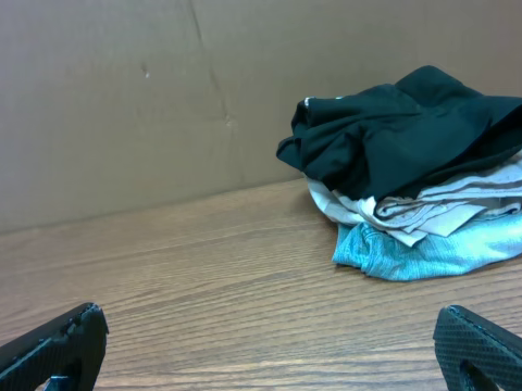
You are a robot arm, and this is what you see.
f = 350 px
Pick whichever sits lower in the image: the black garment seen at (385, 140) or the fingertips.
The fingertips
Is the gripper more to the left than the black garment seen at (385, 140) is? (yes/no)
Yes
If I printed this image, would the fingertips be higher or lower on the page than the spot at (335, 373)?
Higher
